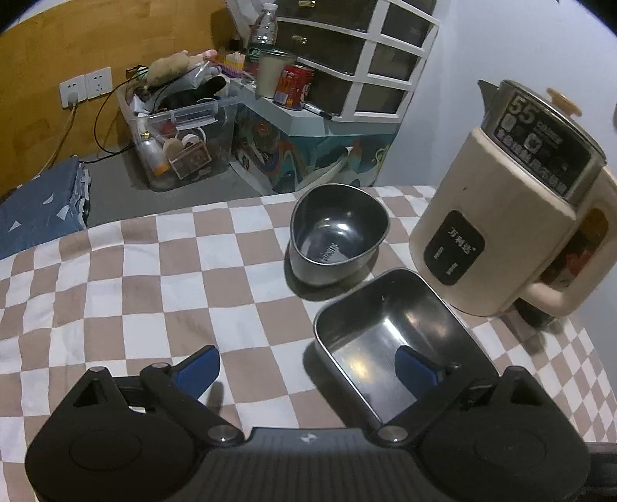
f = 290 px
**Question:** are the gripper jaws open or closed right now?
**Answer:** They're open, with a gap between the two blue-tipped fingers.

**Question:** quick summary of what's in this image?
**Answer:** A gripper reaches over a checkered tablecloth with a round metal container, a rectangular metal pan and a cream kettle, with a clear bin of odds and ends and a drawer unit behind.

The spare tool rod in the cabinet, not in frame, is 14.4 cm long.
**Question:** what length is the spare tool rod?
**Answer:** 14.4 cm

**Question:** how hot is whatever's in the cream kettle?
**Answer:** Can't tell from the photo.

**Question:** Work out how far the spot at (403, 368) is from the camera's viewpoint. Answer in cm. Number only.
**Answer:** 13.0

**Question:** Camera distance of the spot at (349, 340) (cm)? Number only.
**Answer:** 22.0

